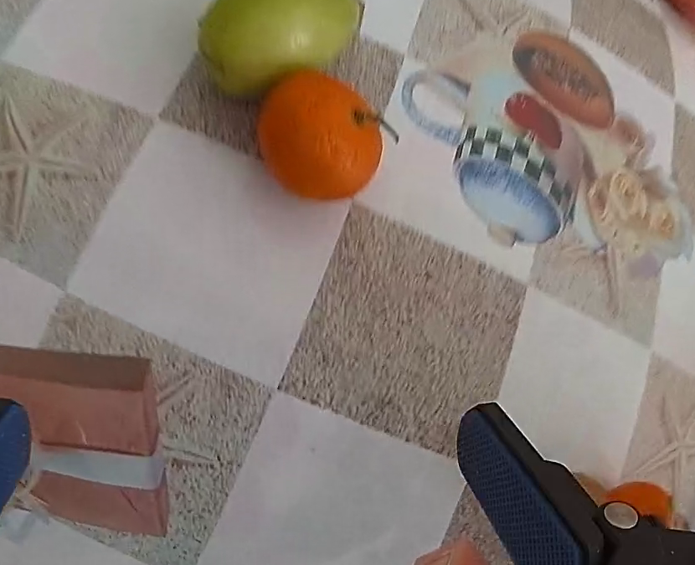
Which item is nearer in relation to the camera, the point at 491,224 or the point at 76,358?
the point at 76,358

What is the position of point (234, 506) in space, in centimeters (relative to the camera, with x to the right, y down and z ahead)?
(-2.8, 6.1, 12.7)

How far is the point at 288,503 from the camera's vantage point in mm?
131

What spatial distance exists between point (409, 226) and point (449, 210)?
0.051 ft

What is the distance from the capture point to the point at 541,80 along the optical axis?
0.18 meters

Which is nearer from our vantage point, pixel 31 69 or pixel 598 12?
pixel 31 69

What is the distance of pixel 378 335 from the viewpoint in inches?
5.80

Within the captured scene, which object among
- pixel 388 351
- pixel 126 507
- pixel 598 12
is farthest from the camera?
pixel 598 12

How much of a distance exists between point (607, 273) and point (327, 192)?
113mm

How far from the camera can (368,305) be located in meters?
0.15

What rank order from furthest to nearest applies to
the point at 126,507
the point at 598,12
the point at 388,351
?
1. the point at 598,12
2. the point at 388,351
3. the point at 126,507

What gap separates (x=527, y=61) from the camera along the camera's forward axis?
183 millimetres

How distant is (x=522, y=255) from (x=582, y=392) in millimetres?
51

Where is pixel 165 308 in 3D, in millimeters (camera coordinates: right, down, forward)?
(-49, 7, 133)

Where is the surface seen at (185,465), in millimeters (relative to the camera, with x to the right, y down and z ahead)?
(-41, 49, 126)

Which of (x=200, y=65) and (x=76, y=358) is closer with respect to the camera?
(x=76, y=358)

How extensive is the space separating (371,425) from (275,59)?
0.10 m

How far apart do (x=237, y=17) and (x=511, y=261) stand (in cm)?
11.2

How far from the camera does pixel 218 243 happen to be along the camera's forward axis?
141 millimetres

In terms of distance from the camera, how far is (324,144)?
0.409 ft

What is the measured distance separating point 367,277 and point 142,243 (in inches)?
2.56

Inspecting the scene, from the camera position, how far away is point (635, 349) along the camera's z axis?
17.2 cm

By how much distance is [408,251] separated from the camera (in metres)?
0.15
